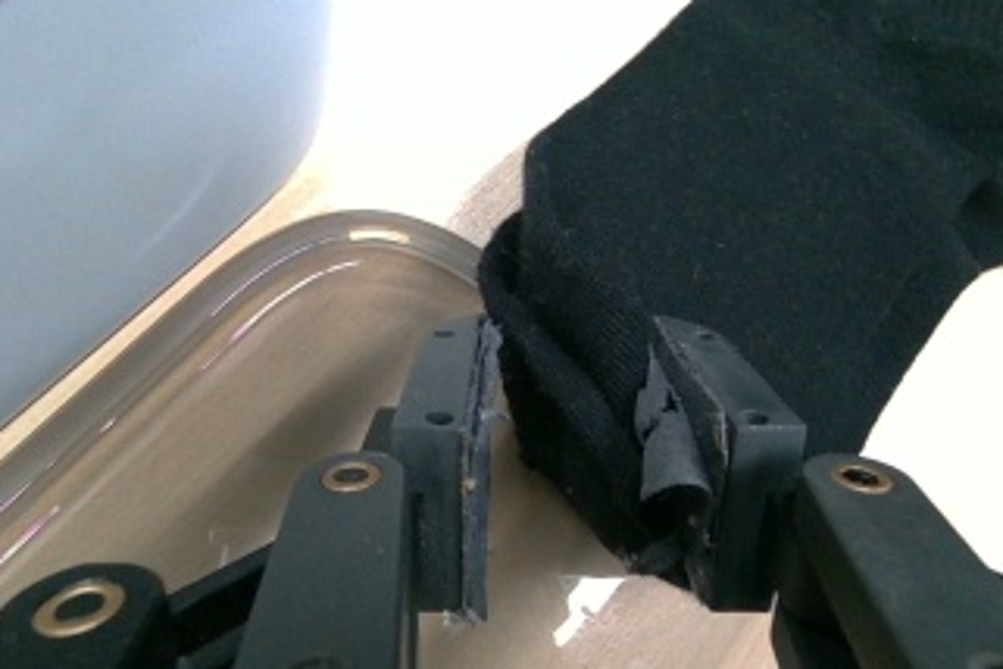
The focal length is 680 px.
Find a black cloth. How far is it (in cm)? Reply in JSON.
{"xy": [782, 189], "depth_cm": 15.0}
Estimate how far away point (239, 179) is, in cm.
11.1
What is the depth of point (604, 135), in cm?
14.3
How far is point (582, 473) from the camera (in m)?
0.11
